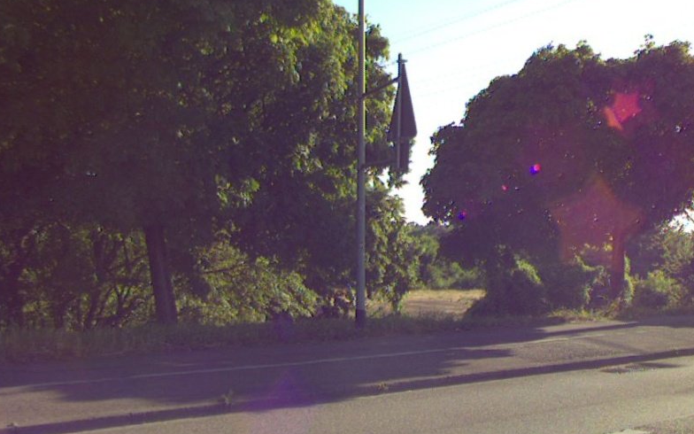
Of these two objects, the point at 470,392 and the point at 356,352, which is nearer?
the point at 470,392

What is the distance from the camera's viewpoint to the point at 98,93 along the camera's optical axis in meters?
11.3

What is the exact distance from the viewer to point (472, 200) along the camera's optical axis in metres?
17.5

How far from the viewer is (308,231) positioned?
15.1 meters

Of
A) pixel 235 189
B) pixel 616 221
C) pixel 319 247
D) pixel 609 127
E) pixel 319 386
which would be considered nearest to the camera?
pixel 319 386

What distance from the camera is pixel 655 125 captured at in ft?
54.0

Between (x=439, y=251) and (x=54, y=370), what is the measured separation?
37.4 feet

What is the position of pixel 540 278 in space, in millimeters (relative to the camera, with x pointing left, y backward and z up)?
(-9648, -43310, -2961)

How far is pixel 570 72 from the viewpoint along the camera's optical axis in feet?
53.3

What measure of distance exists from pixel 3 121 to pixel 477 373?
6.52 metres

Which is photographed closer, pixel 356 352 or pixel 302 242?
pixel 356 352

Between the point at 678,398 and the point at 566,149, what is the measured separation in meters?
8.99

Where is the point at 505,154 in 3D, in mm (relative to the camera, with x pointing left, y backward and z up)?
(-3063, -16973, 1155)

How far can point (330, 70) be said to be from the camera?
1301cm

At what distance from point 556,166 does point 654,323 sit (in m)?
3.44

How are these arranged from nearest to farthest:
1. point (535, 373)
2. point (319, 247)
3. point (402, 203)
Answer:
point (535, 373) → point (319, 247) → point (402, 203)

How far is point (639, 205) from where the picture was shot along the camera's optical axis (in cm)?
1826

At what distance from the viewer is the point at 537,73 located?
16.8m

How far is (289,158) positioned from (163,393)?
5.74 m

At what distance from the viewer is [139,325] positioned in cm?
1310

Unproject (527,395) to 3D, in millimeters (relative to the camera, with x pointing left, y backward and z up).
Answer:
(-1945, -9317, -1849)

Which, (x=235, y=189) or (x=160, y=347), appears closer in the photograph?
(x=160, y=347)

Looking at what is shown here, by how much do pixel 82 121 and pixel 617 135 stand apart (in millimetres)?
10075
